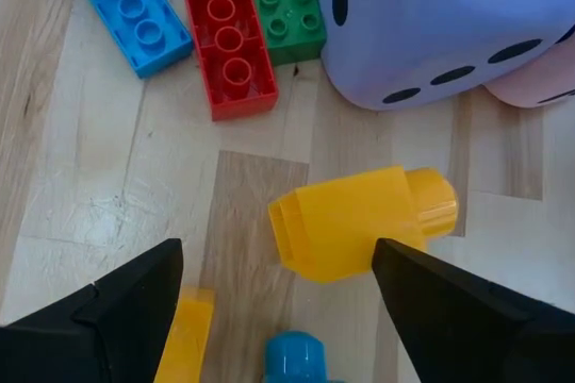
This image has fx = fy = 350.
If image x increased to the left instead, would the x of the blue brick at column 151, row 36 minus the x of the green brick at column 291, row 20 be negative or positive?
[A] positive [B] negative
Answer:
A
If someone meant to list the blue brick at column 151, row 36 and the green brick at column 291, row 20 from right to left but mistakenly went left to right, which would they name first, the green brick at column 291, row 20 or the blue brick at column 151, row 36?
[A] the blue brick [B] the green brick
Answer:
A
